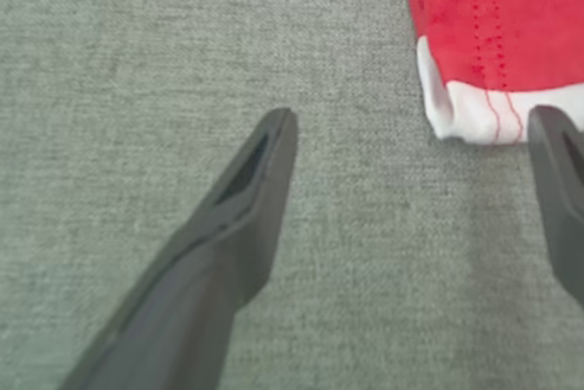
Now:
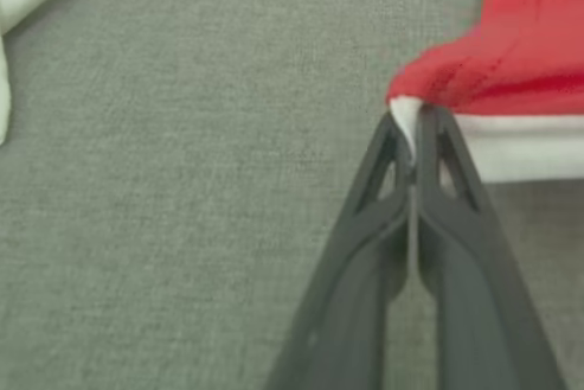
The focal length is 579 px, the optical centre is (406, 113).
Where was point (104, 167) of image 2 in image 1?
out of view
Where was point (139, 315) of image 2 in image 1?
out of view
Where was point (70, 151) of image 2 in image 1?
out of view
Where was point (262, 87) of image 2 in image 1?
out of view
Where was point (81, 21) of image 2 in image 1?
out of view
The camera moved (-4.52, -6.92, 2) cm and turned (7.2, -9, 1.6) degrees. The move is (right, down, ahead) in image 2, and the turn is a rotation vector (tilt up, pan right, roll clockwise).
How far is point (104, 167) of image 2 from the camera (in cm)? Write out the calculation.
Match in image 1: out of view, so can't triangulate
Depth ≈ 17.0 cm
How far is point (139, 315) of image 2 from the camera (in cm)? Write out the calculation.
Match in image 1: out of view, so can't triangulate
Depth ≈ 14.0 cm
